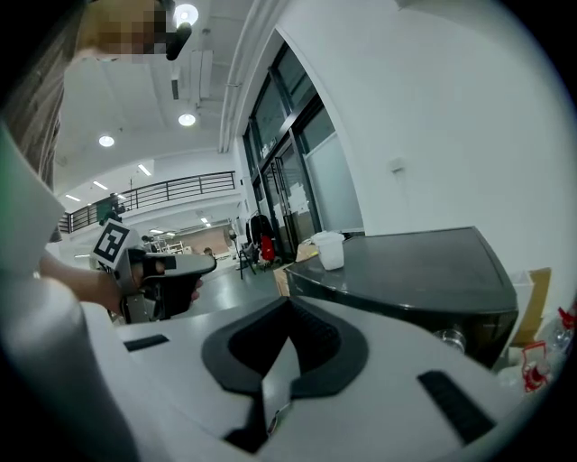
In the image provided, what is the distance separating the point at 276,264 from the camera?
337.1 centimetres

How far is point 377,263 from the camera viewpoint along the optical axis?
12.95 inches

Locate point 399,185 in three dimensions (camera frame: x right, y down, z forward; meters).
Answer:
(0.759, -0.298, 0.758)

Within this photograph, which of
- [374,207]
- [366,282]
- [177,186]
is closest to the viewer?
[366,282]

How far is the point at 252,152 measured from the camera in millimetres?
3930

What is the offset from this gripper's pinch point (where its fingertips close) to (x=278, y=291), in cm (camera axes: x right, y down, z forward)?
(-16.5, 93.0, 189.7)

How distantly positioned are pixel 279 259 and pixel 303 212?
1.594m

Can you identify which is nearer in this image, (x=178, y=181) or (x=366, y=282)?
(x=366, y=282)

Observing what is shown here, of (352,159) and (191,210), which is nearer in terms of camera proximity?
(352,159)

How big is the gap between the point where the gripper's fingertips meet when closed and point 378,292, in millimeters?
212

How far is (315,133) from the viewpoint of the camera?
1.749 metres

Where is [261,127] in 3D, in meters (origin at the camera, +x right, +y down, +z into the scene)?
(-0.742, -2.760, 3.168)

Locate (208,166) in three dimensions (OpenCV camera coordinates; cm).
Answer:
(-308.1, -239.4, 450.1)

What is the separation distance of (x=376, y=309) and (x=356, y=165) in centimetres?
112.3

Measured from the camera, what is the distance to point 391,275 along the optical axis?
247 millimetres

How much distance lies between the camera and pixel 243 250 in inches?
133.61

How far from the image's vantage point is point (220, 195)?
14.957 feet

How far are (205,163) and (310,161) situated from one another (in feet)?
15.021

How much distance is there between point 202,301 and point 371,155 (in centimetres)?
320.1

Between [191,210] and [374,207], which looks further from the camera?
[191,210]

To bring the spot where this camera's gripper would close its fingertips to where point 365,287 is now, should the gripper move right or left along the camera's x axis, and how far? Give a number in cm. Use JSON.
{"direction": "right", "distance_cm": 16.3}

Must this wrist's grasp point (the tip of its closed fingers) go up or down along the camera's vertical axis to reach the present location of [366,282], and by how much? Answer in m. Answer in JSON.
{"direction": "down", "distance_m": 0.064}

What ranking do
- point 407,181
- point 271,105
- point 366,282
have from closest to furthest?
point 366,282, point 407,181, point 271,105

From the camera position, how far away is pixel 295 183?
2389mm

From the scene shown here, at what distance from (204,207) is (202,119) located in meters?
2.960

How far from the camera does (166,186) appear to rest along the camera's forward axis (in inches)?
143.81

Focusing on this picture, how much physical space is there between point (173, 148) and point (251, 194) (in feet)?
11.642
